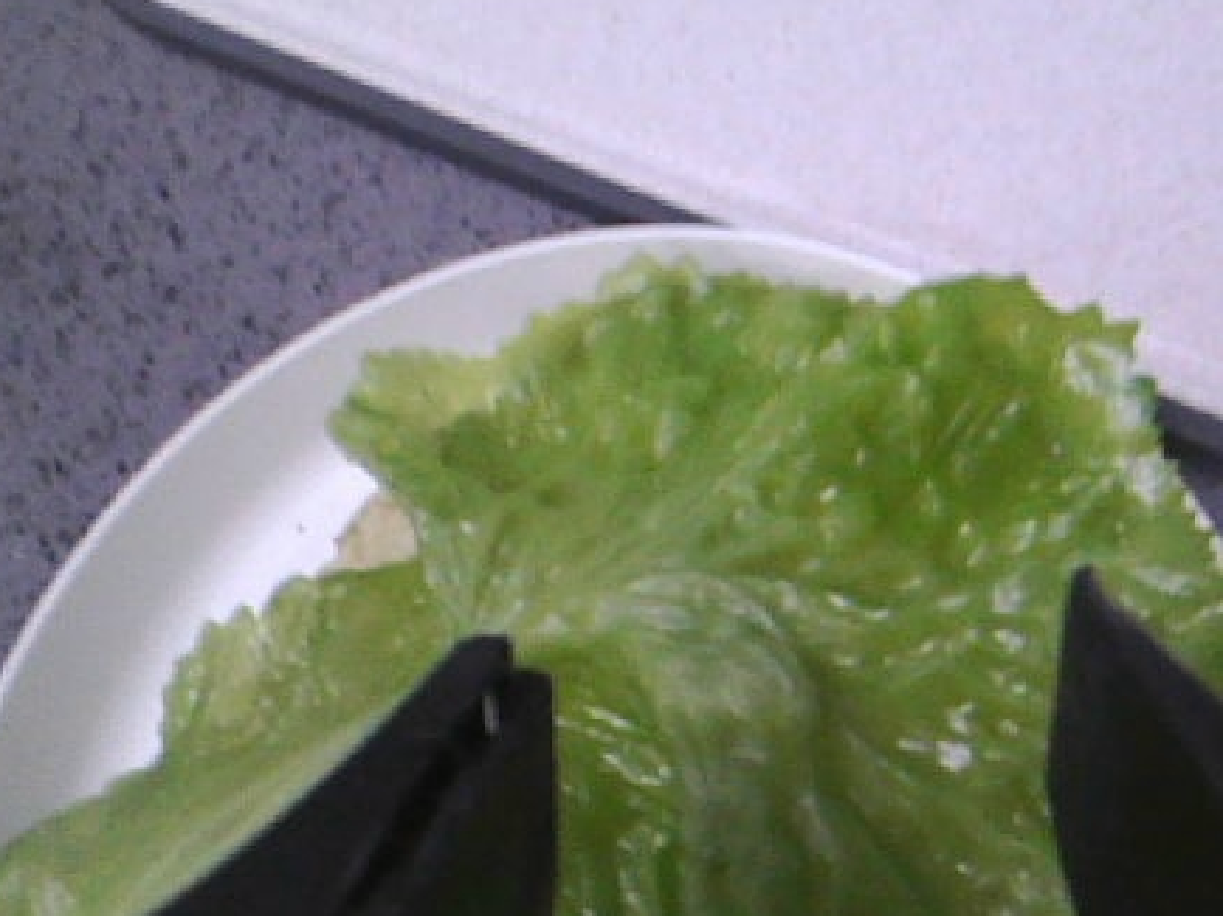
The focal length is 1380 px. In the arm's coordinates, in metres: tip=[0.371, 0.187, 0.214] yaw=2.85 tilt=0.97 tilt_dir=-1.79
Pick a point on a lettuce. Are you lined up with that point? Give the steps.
Lettuce: at (776, 635)
Where the gripper would land if lowered straight down: (854, 882)
Error right in the image: about -0.007 m
Error up in the image: about 0.028 m
Image right, in the arm's axes = (cos(yaw), sin(yaw)) = (cos(2.85), sin(2.85)) = (-0.958, 0.287)
Image up, in the arm's axes = (-sin(yaw), cos(yaw)) = (-0.287, -0.958)
Move = error right * image right + error up * image up = -0.007 * (-0.958, 0.287) + 0.028 * (-0.287, -0.958) = (-0.001, -0.029) m
New position = tip + move = (0.371, 0.187) + (-0.001, -0.029) = (0.370, 0.158) m
Length of the move = sqrt((-0.001)^2 + (-0.029)^2) = 0.029 m
Lined up (within 0.02 m)? 0.029 >= 0.02, so no
